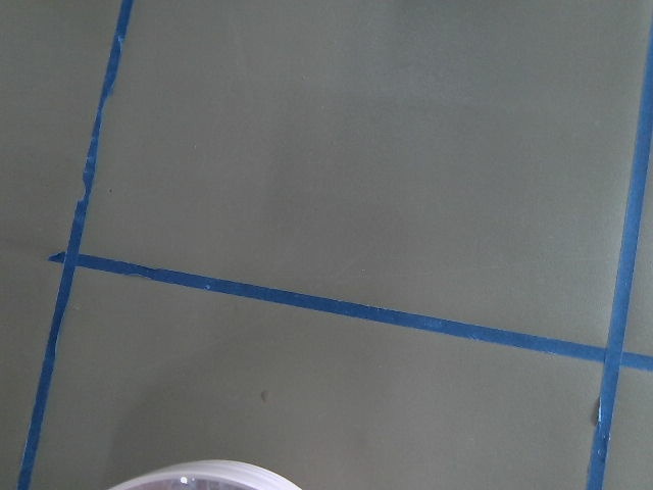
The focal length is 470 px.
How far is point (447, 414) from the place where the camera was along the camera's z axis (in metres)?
0.329

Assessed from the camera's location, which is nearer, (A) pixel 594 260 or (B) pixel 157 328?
(A) pixel 594 260

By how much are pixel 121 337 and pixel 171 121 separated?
6.70 inches

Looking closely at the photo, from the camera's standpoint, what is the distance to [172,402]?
13.80 inches

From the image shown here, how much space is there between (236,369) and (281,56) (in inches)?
9.40

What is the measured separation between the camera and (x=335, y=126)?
35.4cm

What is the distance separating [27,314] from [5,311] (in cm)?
1.9

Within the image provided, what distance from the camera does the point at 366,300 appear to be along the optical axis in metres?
0.341

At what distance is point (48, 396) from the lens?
1.185 ft

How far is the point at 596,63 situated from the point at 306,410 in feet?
1.065

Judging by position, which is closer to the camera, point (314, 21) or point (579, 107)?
point (579, 107)

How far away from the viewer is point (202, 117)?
366 mm

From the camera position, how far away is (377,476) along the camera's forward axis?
1.085ft

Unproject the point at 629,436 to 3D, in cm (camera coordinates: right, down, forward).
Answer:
(20.2, 13.0, 31.5)

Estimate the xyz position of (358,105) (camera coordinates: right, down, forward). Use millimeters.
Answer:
(23, -103, 353)

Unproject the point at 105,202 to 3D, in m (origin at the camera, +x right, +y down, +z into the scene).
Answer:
(-0.174, -0.032, 0.369)

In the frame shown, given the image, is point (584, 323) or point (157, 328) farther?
point (157, 328)

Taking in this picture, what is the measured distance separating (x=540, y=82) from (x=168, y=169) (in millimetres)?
284

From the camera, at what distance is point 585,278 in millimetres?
326

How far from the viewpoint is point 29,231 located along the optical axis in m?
0.374

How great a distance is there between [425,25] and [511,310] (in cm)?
21.9
